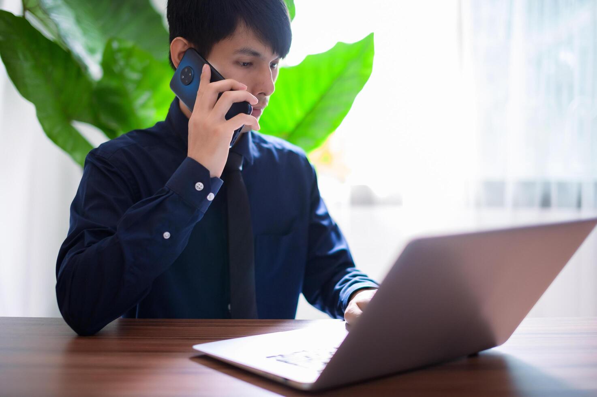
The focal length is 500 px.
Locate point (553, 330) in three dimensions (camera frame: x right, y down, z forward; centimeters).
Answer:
(36, 19, 71)

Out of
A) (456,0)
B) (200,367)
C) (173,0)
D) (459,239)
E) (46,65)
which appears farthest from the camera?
(456,0)

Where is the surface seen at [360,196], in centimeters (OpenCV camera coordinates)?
(25, -1, 207)

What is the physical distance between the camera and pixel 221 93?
2.78ft

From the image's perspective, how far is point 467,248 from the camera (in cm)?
42

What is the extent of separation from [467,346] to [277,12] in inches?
28.6

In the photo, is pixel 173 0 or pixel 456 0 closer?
pixel 173 0

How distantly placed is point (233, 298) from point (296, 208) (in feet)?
0.96

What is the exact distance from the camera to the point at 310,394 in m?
0.43

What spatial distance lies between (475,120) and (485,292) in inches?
62.7

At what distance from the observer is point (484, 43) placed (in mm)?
1935

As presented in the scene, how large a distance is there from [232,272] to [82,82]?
92cm

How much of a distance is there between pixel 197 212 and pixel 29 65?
3.05ft

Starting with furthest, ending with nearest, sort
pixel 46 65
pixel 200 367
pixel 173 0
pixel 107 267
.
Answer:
pixel 46 65, pixel 173 0, pixel 107 267, pixel 200 367

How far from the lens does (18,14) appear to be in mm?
1526

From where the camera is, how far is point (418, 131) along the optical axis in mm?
1955

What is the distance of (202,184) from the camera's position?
754 millimetres

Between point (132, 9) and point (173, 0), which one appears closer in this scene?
point (173, 0)

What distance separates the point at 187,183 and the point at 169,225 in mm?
68

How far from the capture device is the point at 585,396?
435mm

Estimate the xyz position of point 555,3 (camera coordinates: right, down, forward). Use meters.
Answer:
(0.98, -0.74, 1.91)

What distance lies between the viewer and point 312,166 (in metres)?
1.24

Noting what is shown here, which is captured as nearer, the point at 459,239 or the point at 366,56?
the point at 459,239
